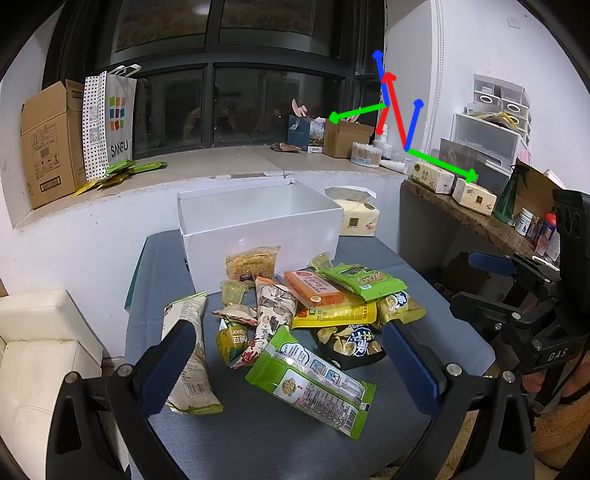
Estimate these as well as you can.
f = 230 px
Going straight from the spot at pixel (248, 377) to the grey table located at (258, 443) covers 87 millimetres.
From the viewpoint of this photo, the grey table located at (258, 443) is 183 millimetres away.
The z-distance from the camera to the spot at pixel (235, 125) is 937 millimetres.
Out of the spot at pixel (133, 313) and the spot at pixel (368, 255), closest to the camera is the spot at pixel (133, 313).
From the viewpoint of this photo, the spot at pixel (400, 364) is 86 millimetres away.
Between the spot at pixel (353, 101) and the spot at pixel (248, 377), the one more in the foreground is the spot at pixel (248, 377).
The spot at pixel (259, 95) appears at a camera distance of 882 millimetres.
